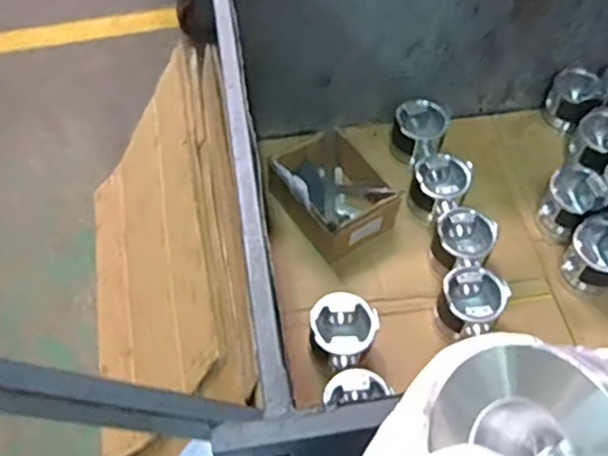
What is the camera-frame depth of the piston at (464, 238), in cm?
106.3
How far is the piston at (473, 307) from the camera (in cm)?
99.4
